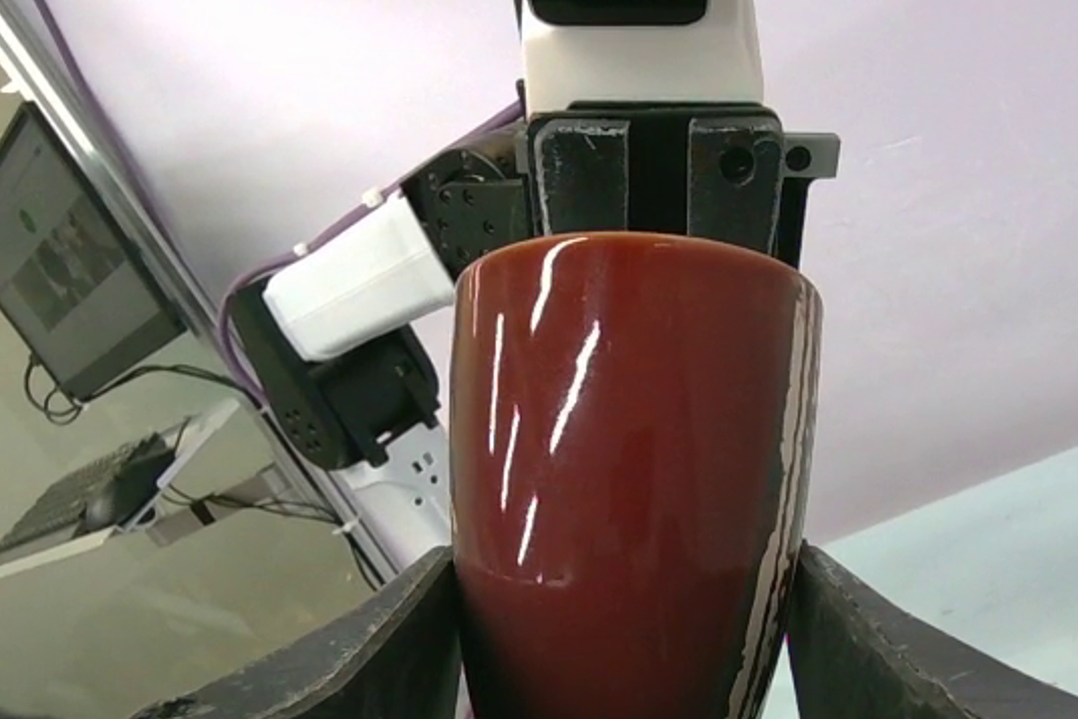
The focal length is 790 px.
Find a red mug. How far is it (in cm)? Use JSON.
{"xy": [635, 371], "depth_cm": 11.3}
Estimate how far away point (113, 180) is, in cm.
73.3
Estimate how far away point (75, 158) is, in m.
0.66
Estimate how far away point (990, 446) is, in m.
0.84
